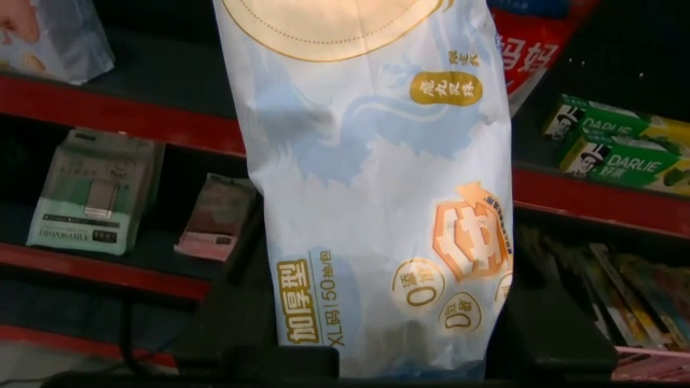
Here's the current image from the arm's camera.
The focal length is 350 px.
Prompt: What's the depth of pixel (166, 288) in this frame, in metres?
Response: 0.707

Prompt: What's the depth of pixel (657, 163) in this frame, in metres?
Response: 0.376

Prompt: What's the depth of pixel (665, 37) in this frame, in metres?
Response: 0.556

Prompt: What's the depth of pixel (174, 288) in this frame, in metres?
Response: 0.705

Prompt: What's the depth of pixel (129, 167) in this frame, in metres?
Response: 0.711

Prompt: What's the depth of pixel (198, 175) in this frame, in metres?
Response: 0.826

